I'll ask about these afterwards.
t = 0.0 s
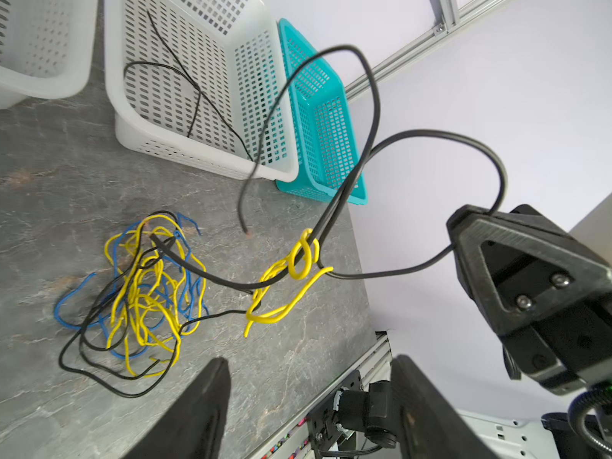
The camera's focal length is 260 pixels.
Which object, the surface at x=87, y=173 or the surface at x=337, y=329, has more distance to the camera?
the surface at x=337, y=329
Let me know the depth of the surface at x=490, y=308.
16.1 centimetres
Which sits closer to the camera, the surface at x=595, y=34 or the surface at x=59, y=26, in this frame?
the surface at x=59, y=26
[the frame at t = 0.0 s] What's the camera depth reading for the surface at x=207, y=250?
37.9 centimetres
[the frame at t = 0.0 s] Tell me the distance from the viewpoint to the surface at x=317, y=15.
59.7 centimetres
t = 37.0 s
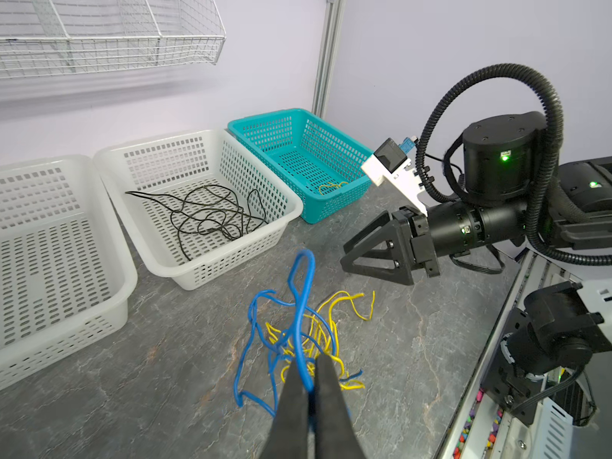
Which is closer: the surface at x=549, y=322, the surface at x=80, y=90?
the surface at x=549, y=322
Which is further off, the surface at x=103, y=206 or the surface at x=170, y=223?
the surface at x=170, y=223
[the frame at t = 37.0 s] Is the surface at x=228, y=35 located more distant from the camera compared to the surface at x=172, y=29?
yes
